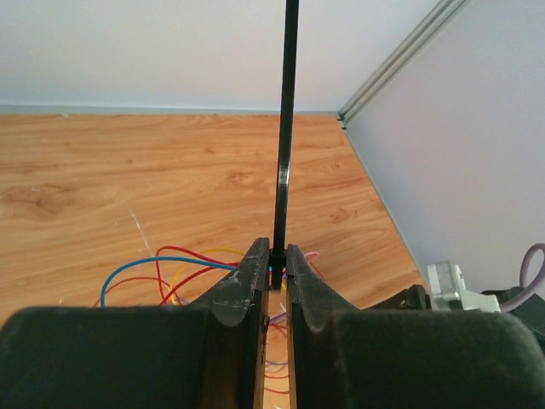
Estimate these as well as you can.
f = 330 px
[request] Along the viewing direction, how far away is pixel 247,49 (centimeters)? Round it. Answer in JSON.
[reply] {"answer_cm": 60}
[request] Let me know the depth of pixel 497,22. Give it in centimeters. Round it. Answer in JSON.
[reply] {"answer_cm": 63}
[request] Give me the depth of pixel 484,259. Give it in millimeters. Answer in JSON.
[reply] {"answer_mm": 717}
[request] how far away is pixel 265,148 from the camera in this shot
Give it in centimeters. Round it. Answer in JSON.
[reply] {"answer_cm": 71}
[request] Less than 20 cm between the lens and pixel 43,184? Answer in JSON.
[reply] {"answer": false}
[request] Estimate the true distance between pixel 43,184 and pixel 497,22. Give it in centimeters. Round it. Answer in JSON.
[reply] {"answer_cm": 84}
